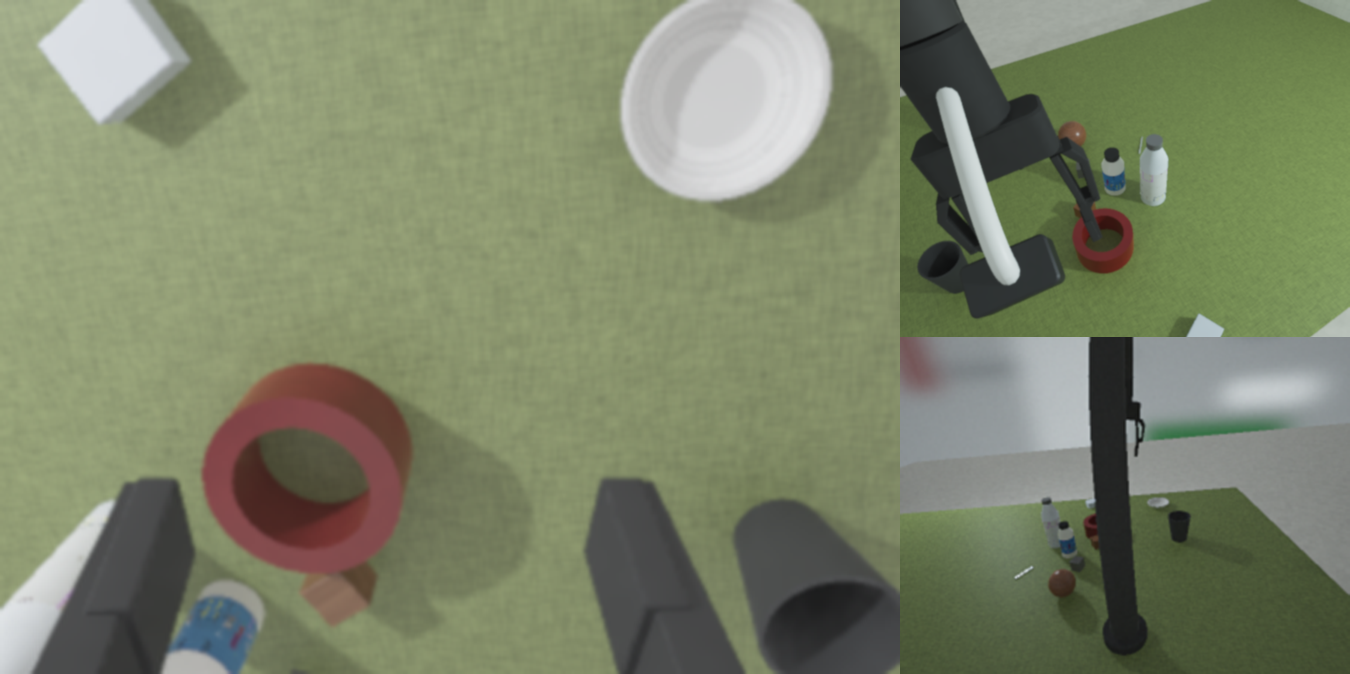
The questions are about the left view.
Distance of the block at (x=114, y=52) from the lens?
about 33.2 cm
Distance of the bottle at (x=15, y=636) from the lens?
about 33.4 cm
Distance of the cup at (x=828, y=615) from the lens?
about 38.5 cm
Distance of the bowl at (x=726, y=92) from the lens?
about 33.9 cm
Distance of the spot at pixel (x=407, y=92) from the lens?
about 35.2 cm
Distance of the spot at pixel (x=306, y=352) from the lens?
about 40.1 cm
